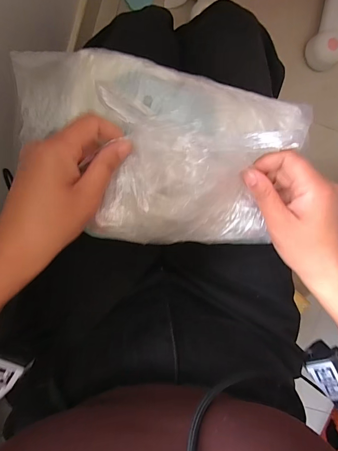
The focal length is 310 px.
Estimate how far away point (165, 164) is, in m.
0.241
